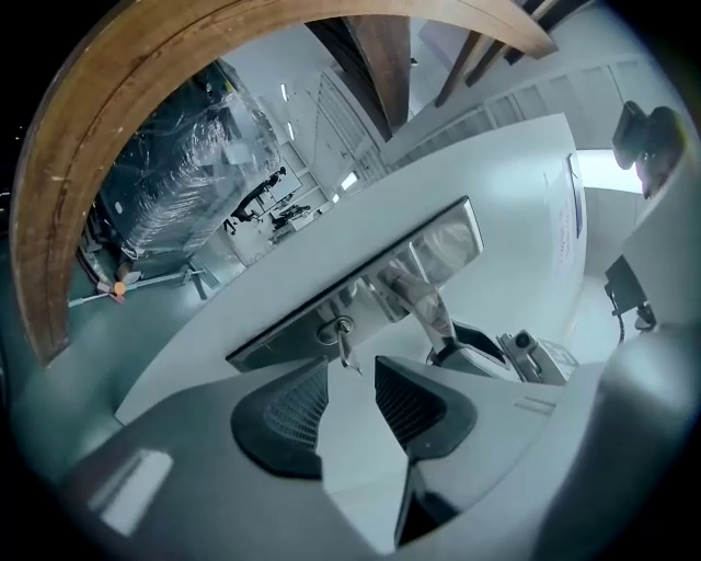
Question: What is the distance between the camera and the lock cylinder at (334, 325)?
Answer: 15.1cm.

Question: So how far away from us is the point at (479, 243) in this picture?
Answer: 16.4cm.

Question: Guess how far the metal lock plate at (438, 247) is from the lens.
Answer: 15.3cm.

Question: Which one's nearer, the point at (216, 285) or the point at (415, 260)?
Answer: The point at (415, 260).

